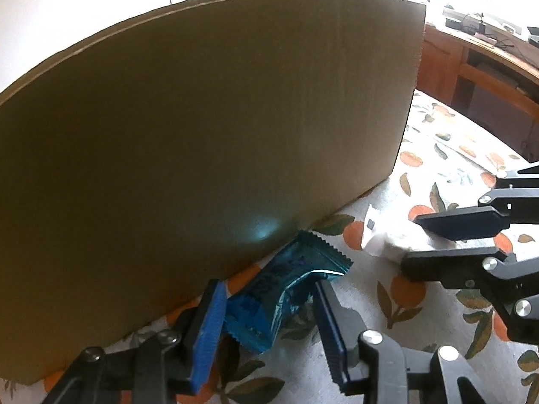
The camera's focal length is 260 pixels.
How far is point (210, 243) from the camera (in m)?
0.10
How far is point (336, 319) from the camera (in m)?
0.08
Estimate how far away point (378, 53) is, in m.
0.08
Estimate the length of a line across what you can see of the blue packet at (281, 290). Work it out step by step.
Real span ≈ 2.5 cm
Endpoints: (261, 269), (298, 307)
Span in pixels = √((298 − 261)² + (307 − 269)²) = 53 px
